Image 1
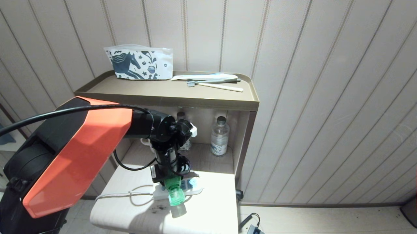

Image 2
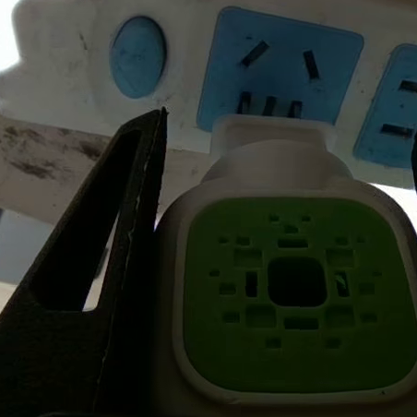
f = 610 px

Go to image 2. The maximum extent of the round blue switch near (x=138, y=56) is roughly 21 mm.
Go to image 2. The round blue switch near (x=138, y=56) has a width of 13 mm.
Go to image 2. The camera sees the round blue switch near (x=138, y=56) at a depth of 144 mm.
